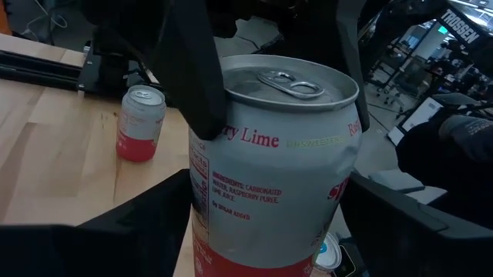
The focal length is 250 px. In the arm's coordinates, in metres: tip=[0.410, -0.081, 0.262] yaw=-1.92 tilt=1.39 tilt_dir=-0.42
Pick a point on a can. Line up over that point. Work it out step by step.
Can: at (271, 170)
Where the gripper would land: (271, 184)
Offset right in the picture ≈ -0.014 m
Offset up in the picture ≈ -0.028 m (as if seen from straight overhead; perspective puts the point's pixel above the landing spot)
Picture right, in the arm's axes = (cos(yaw), sin(yaw)) = (cos(-1.92), sin(-1.92)) = (-0.342, -0.940)
Picture up, in the arm's axes = (-sin(yaw), cos(yaw)) = (0.940, -0.342)
Move = offset right × picture right + offset up × picture up = -0.014 × (-0.342, -0.940) + (-0.028) × (0.940, -0.342) = (-0.022, 0.023) m
Target = tip + move = (0.410, -0.081) + (-0.022, 0.023) = (0.388, -0.058) m
Length of the move = √((-0.022)² + 0.023²) = 0.032 m
Lined up already (within 0.02 m)? 0.032 ≥ 0.02, so no
